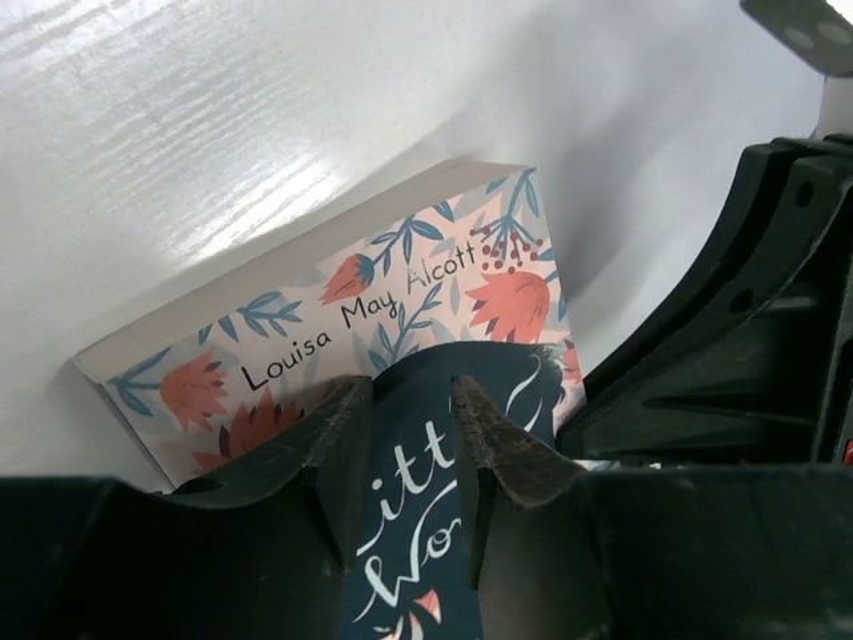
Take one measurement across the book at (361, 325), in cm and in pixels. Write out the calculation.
True size ≈ 13.2 cm
Edges: (96, 385), (559, 282)
Size in pixels = sqrt((559 - 96)^2 + (385 - 282)^2) = 474 px
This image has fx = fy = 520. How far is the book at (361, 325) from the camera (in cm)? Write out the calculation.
Distance from the camera = focal length * true size / size in pixels = 520 * 13.2 / 474 = 14.5 cm
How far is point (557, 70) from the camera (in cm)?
20.4
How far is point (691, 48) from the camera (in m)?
0.269
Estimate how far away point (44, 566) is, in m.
0.031
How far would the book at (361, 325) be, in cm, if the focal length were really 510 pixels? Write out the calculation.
Distance from the camera = focal length * true size / size in pixels = 510 * 13.2 / 474 = 14.2 cm
